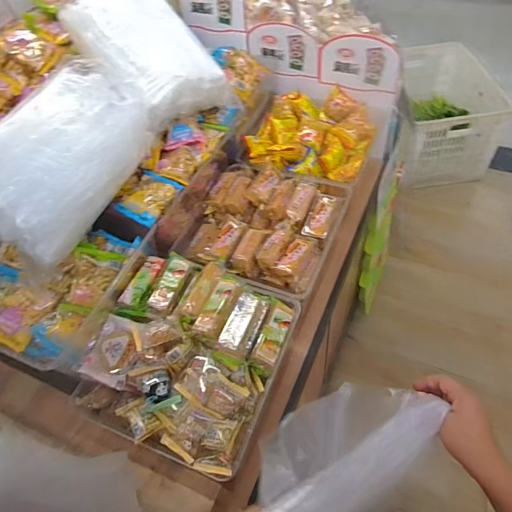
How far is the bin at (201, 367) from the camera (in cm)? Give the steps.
Edges: (221, 266), (136, 443)
Actual span ~ 31.7 cm
Apparent span = sqrt((221 - 136)**2 + (443 - 266)**2) = 196 px
Focal length ~ 390 px
Distance = focal length * actual span / apparent span = 390 * 31.7 / 196 = 63.1 cm
